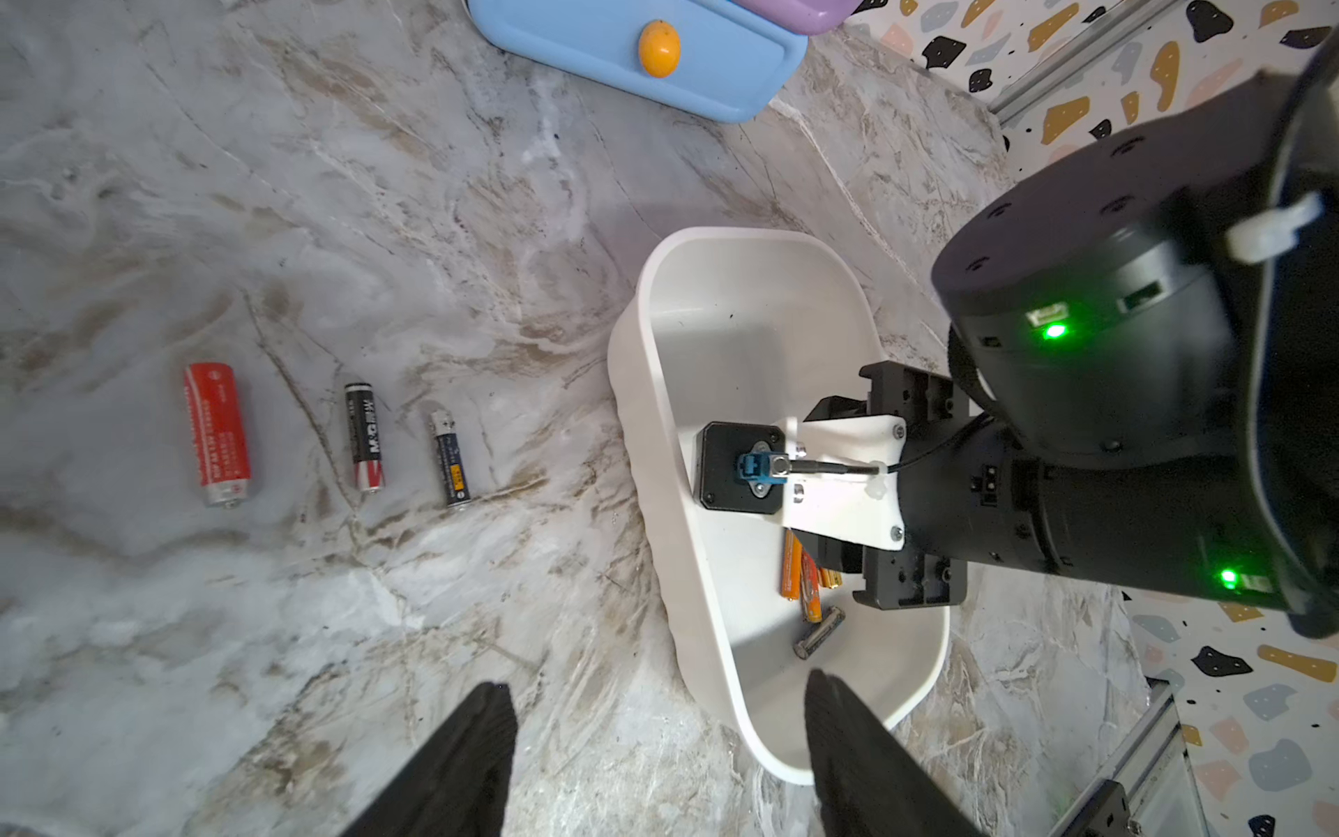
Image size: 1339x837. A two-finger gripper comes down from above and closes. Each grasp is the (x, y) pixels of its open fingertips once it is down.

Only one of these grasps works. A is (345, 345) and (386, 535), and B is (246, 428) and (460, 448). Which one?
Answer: A

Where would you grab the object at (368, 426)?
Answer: [[316, 446], [407, 433]]

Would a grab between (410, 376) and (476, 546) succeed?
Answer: Yes

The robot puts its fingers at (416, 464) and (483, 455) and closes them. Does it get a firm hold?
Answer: Yes

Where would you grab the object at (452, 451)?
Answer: [[411, 467], [484, 451]]

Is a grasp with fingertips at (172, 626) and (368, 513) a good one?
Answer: No

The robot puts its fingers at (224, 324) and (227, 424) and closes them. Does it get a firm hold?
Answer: No

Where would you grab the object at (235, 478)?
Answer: [[156, 450], [285, 430]]

